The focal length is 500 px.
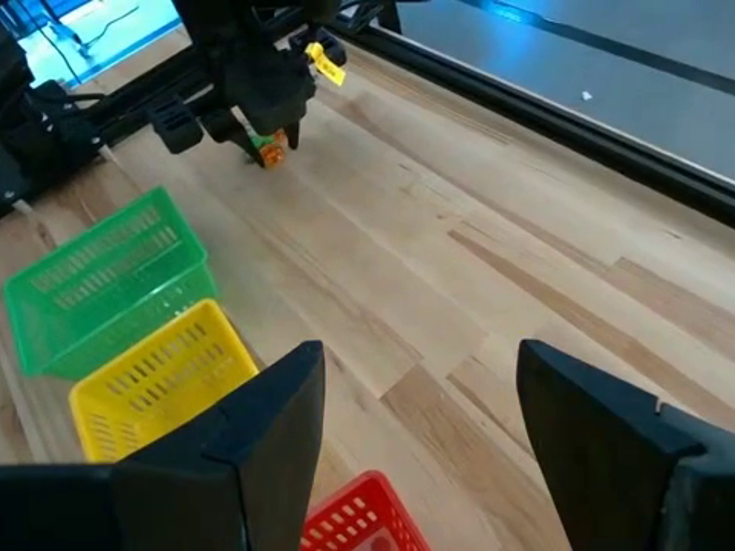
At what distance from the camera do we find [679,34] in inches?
72.32

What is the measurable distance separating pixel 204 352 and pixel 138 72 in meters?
0.48

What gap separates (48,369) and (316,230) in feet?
0.76

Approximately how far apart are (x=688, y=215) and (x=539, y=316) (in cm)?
14.6

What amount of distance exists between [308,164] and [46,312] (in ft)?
0.88

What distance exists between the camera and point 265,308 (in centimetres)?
41.2

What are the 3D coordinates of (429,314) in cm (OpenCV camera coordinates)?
(4.7, 2.9, 37.4)

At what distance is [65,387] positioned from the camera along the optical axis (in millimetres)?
410

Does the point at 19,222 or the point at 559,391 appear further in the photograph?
the point at 19,222

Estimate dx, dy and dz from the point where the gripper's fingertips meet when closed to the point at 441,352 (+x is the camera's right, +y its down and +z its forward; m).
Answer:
(0.040, 0.037, 0.246)

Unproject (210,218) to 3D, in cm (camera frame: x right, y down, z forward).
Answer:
(-15.3, -5.6, 49.0)

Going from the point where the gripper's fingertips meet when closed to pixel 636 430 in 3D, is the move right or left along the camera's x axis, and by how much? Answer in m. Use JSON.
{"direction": "right", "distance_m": 0.022}

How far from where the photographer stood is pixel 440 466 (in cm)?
31.0

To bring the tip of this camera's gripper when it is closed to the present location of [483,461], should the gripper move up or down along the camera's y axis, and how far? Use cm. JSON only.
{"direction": "down", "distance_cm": 9.7}

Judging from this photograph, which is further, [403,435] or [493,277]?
[493,277]

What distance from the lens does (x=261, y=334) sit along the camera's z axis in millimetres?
398

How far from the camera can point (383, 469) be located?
31.7cm

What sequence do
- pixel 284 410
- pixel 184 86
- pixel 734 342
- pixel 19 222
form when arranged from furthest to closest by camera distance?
pixel 184 86
pixel 19 222
pixel 734 342
pixel 284 410

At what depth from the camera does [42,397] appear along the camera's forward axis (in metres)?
0.41

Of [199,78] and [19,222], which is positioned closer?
[19,222]

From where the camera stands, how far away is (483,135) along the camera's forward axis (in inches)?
18.58

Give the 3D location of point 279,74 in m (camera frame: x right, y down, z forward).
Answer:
(-0.070, -0.161, 0.399)

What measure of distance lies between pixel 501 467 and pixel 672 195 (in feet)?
0.83

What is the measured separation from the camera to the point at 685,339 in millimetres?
320

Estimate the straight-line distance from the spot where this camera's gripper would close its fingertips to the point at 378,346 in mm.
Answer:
262

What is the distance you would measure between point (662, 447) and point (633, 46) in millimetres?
2233

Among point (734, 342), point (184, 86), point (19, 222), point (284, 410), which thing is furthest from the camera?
point (184, 86)
